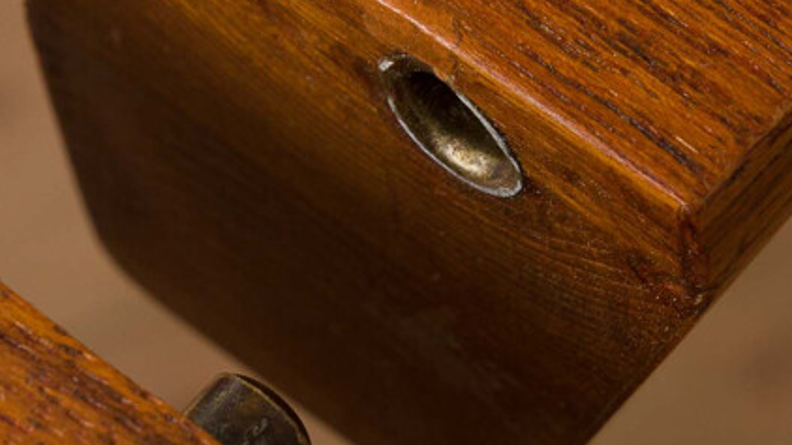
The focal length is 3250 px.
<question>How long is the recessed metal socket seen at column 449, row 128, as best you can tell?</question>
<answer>0.4 inches</answer>
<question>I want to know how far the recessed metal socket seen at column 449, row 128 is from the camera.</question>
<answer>7.5 inches</answer>
